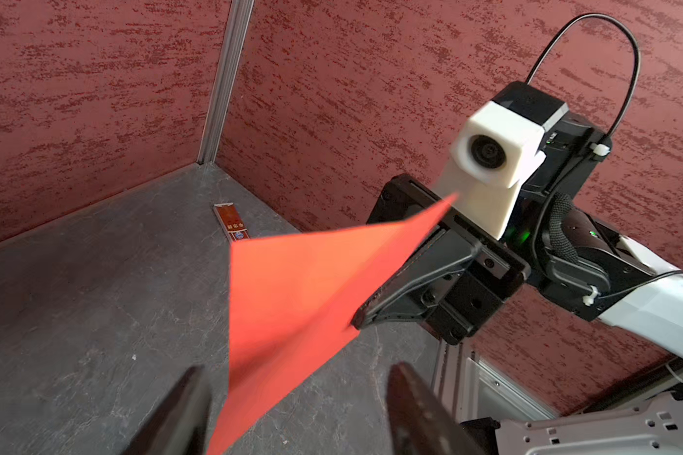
Operator: 30 millimetres forward along the gripper axis — would that still leave it short of the square paper seen at (290, 288)? Answer yes or no.
Robot: no
Operator: The gripper should point straight at the square paper seen at (290, 288). How far must it move in each in-plane direction?
Robot: left: 3 millimetres, up: 19 millimetres
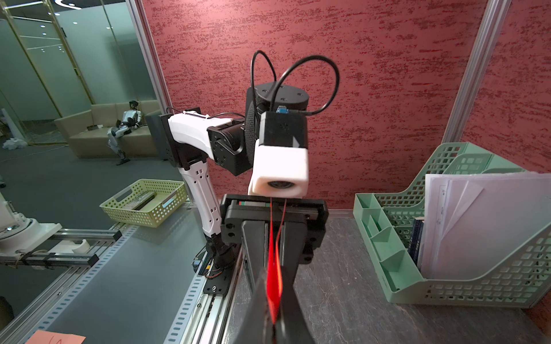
Operator: The gripper should point straight at the paper seen at (274, 276). How far must it move in each in-plane direction?
Robot: right: 1 millimetre, up: 14 millimetres
